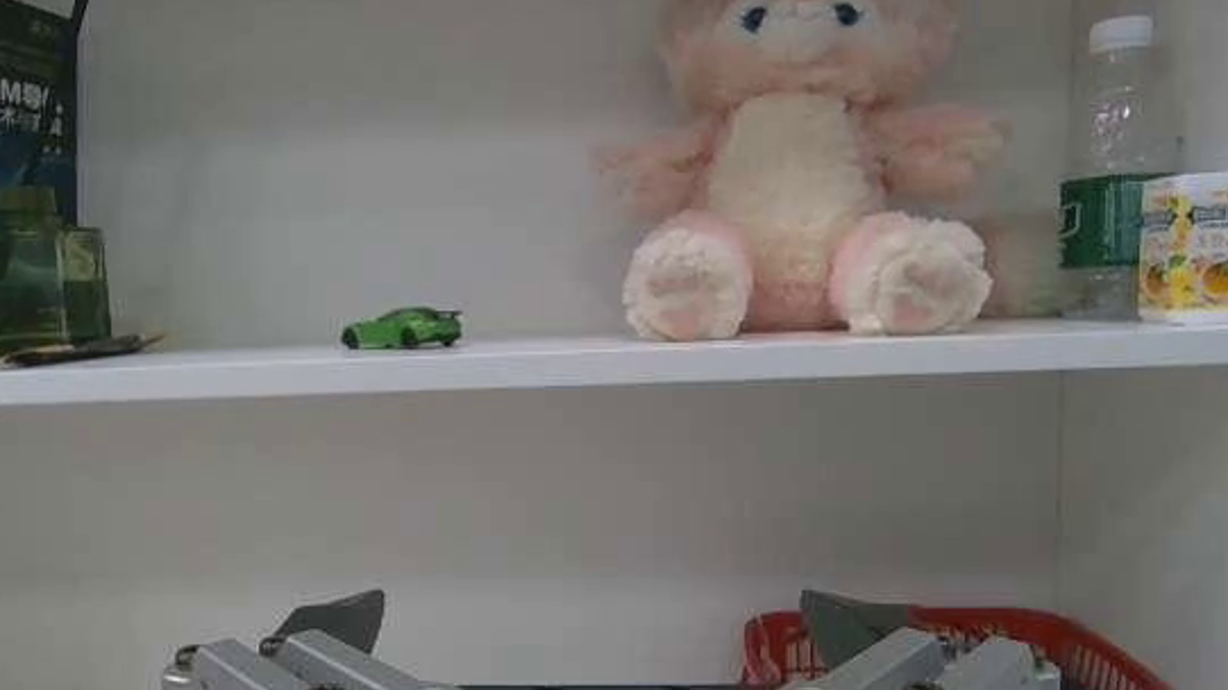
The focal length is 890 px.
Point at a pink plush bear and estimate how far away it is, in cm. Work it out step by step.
Pixel: (795, 51)
Edges: (662, 134), (996, 125)
Span in the image = √((996 - 662)² + (134 - 125)²) = 334 px
Real span ≈ 20.1 cm
Distance = focal length · real span / span in the image = 890 · 20.1 / 334 = 53.6 cm
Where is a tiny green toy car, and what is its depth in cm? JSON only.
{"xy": [411, 327], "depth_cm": 52.6}
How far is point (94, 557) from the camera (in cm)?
74.9
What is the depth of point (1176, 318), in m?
0.474
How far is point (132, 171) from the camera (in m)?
0.706
